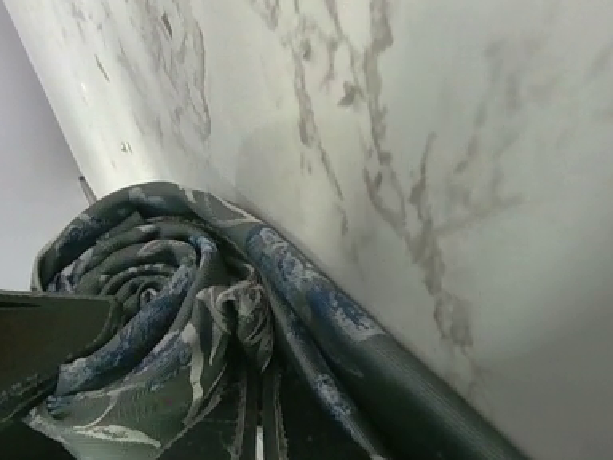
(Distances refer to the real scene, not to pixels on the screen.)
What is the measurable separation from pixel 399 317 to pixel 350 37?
0.123 ft

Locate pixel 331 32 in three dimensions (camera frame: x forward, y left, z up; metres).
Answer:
(0.069, -0.003, 0.021)

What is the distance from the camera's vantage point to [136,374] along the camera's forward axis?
0.12 m

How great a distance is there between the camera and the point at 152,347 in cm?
12.4

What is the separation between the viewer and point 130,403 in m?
0.12

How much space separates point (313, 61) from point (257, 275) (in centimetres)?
5.5

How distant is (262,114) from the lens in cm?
9.7

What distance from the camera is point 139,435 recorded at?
12.0 centimetres

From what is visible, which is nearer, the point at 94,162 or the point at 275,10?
the point at 275,10

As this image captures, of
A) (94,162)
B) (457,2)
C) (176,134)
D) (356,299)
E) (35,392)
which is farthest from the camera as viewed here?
(94,162)

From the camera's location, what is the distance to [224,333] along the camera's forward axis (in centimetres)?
11.7

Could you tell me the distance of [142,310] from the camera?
13.1cm

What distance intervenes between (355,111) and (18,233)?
0.65 m

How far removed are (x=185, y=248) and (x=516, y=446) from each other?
85 mm

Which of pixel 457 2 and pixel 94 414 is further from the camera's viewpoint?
pixel 94 414

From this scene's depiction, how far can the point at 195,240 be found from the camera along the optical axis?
136 mm

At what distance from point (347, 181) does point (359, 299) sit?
0.02 metres

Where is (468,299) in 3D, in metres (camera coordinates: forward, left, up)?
(0.067, -0.017, -0.007)

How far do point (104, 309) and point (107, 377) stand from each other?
1.6cm

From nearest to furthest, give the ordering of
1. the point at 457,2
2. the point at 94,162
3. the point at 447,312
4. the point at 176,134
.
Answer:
1. the point at 457,2
2. the point at 447,312
3. the point at 176,134
4. the point at 94,162

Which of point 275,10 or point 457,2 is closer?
point 457,2

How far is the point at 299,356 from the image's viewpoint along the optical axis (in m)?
0.11

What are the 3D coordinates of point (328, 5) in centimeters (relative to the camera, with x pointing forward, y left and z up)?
(6.7, -0.2, 2.3)
